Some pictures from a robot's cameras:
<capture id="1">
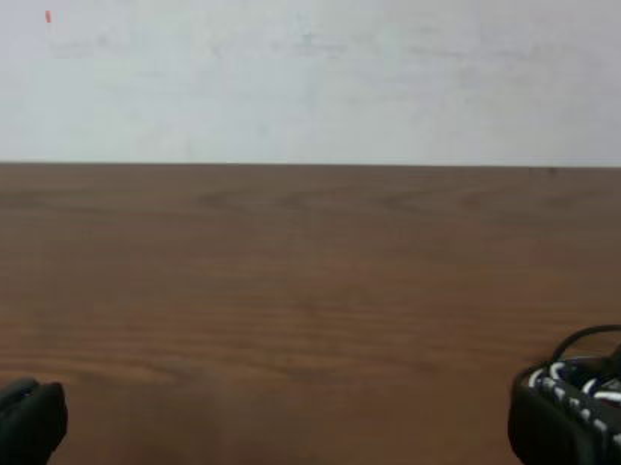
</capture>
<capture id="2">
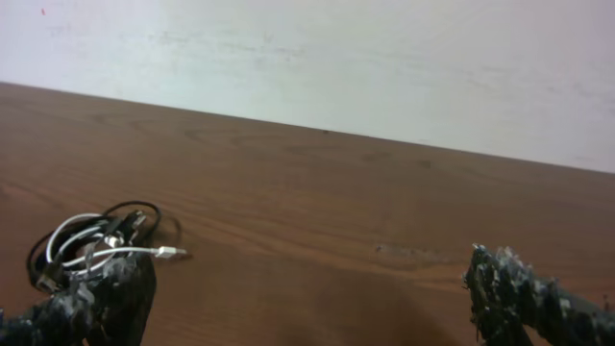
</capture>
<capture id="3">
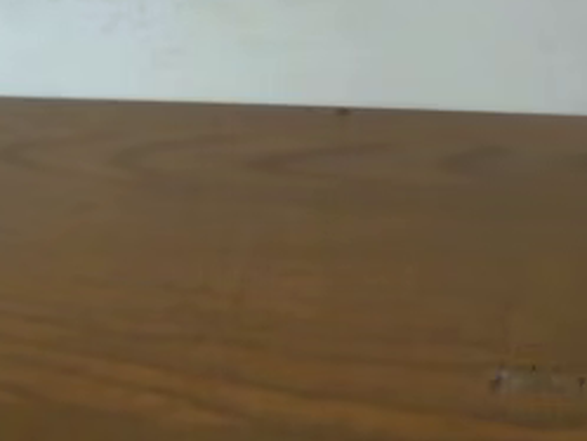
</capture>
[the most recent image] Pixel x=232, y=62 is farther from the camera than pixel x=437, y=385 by 28 centimetres.
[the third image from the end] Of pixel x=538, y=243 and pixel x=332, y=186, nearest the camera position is pixel x=538, y=243.
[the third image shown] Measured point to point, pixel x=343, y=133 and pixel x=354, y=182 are 8 centimetres apart.
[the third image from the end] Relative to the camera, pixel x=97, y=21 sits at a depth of 52 centimetres.
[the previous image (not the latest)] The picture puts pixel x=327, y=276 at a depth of 31 centimetres.
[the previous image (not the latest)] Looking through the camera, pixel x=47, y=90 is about 71 centimetres away.
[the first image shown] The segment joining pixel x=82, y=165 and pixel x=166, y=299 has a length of 30 centimetres.
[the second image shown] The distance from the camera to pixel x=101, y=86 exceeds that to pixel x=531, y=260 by 34 centimetres.
